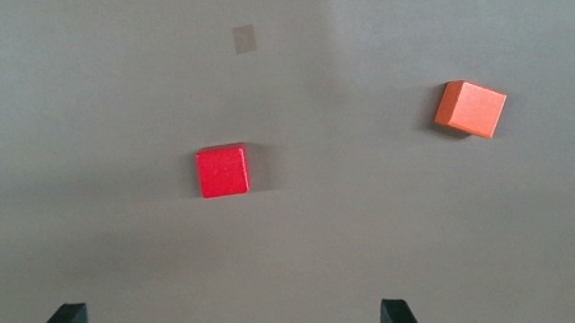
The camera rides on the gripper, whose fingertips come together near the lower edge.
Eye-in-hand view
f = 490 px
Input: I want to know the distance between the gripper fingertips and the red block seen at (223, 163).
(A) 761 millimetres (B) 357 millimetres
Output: B
